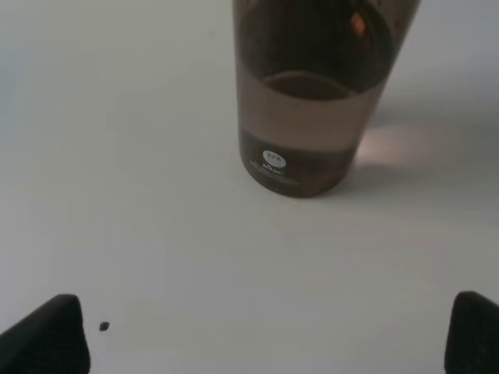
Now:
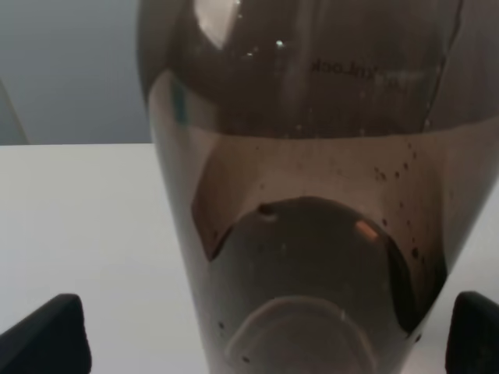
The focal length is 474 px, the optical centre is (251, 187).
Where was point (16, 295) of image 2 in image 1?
[60, 63]
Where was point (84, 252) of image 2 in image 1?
[116, 32]
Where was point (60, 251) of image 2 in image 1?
[95, 30]
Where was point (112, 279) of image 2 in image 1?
[142, 58]
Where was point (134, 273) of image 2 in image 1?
[161, 55]
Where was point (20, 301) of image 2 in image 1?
[64, 67]
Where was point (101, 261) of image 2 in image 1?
[132, 42]
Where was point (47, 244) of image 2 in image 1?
[83, 23]
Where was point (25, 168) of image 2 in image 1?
out of view
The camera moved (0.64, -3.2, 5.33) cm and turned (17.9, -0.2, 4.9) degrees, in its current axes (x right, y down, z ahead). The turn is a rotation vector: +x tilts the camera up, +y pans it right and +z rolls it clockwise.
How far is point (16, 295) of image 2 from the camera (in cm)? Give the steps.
Match in image 1: (60, 63)
Lens distortion: small
Without the rotation = (60, 63) rotated by (-17.9, 0.2, -4.9) degrees = (63, 230)
Disparity in y = 230 - 295 = -65 px
Pixels from centre = 230 - 187 = 43 px
Depth = (focal length * move down - pixels from centre * move ahead) / disparity = (474 * (-3.2) - 43 * 5.33) / (-65) = (-1516.8 - 229.19) / (-65) = -1745.99 / (-65) = 26.9 cm
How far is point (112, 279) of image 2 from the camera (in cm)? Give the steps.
Match in image 1: (142, 58)
Lens distortion: small
Without the rotation = (142, 58) rotated by (-17.9, 0.2, -4.9) degrees = (143, 218)
Disparity in y = 218 - 279 = -61 px
Pixels from centre = 218 - 187 = 31 px
Depth = (focal length * move down - pixels from centre * move ahead) / disparity = (474 * (-3.2) - 31 * 5.33) / (-61) = (-1516.8 - 165.23) / (-61) = -1682.03 / (-61) = 27.6 cm
